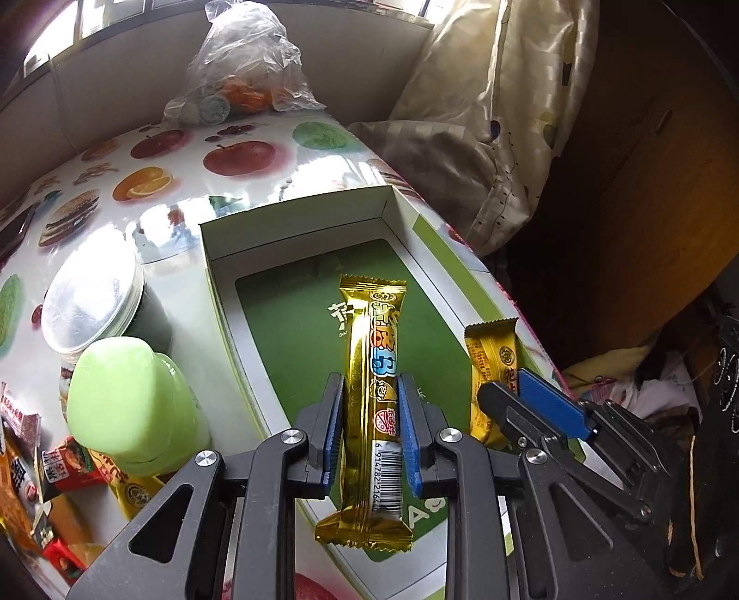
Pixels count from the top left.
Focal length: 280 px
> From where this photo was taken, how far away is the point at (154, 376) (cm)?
roughly 8 centimetres
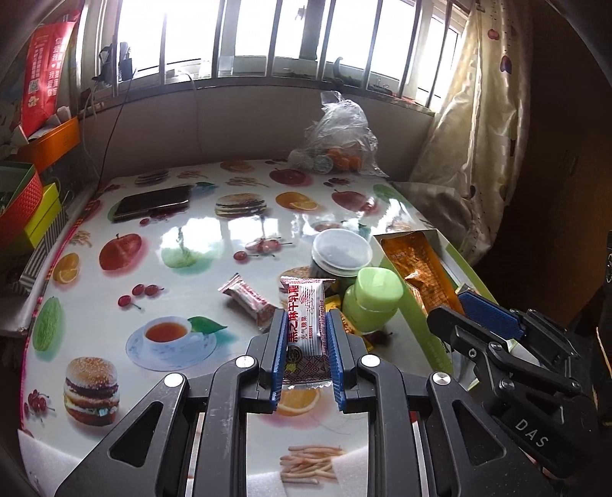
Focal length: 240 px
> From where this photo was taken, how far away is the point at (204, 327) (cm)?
roughly 23 centimetres
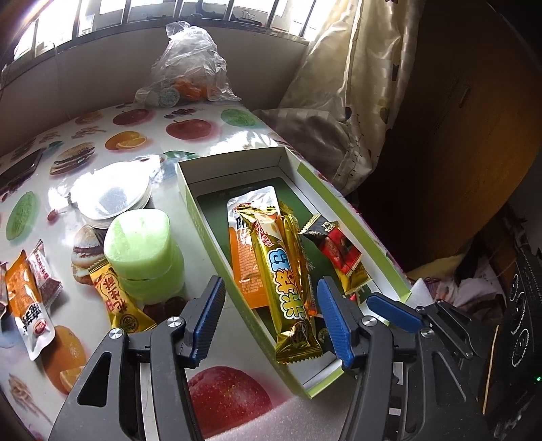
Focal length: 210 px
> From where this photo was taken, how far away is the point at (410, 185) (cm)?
roughly 73 centimetres
